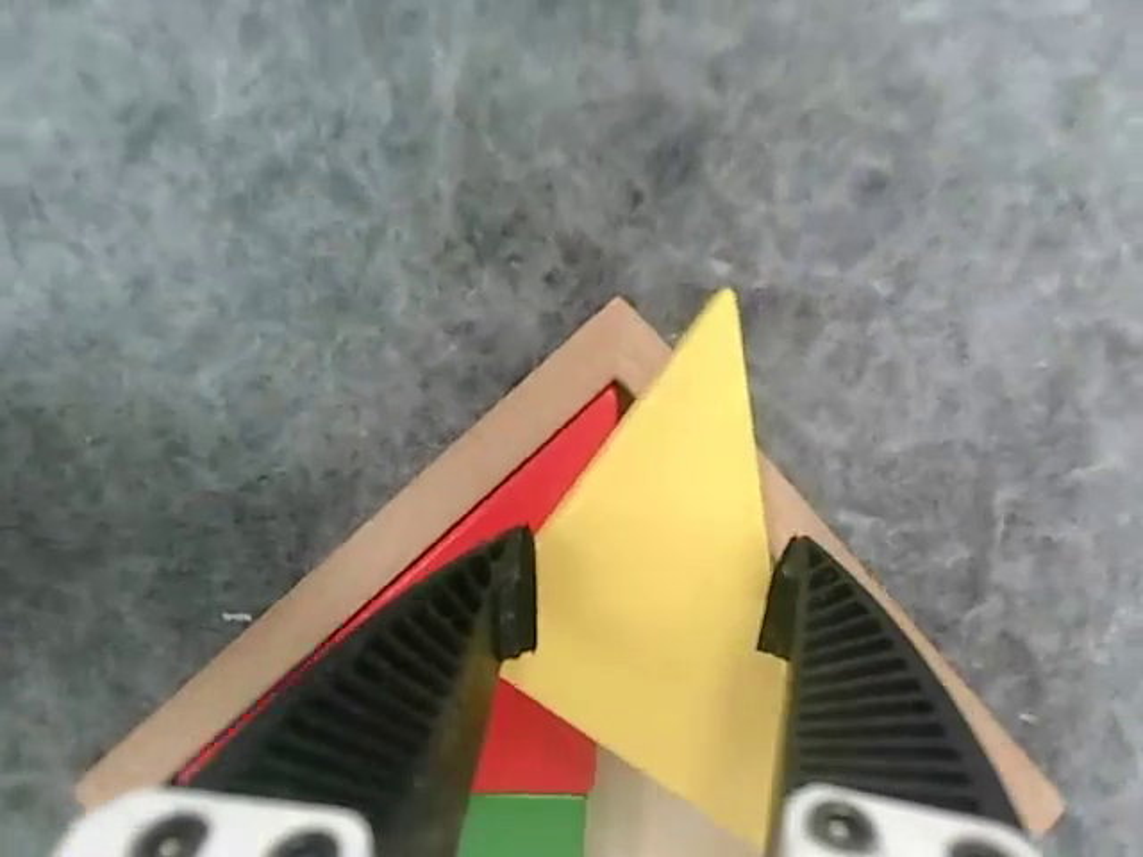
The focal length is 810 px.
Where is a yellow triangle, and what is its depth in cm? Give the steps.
Pixel: (652, 561)
Edges: (634, 764), (693, 323)
Size in pixels = √((693 - 634)² + (764 - 323)²) = 445 px
Physical size ≈ 7.4 cm
Depth = focal length × physical size / size in pixels = 810 × 7.4 / 445 = 13.5 cm
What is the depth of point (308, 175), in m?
0.138
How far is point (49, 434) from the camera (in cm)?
13.8
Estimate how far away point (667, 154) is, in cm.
14.2
